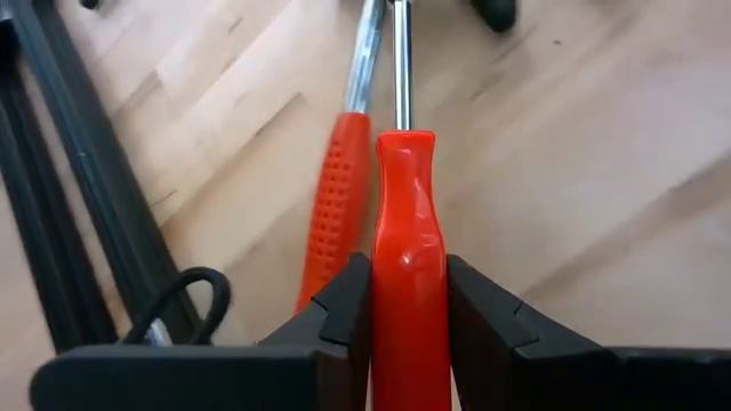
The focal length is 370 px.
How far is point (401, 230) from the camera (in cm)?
9.3
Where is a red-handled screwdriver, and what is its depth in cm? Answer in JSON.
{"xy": [338, 207], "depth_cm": 15.0}
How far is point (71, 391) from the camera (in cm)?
3.7
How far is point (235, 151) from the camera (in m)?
0.19
